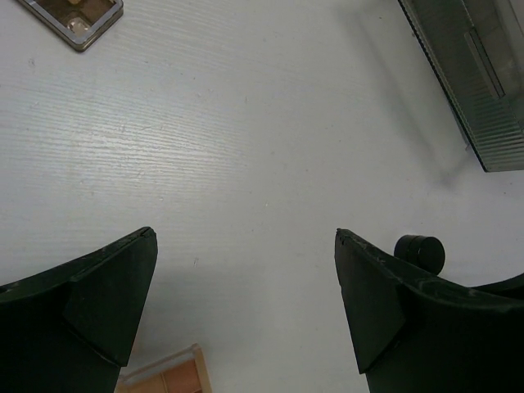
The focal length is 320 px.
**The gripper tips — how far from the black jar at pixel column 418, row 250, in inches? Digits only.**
10.5

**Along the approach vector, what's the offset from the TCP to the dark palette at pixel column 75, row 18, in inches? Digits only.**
6.6

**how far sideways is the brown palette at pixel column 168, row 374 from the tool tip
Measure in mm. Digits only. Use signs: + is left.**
+65

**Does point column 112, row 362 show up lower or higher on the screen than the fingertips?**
lower

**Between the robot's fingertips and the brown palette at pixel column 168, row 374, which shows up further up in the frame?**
the robot's fingertips

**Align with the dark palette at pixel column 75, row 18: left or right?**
left

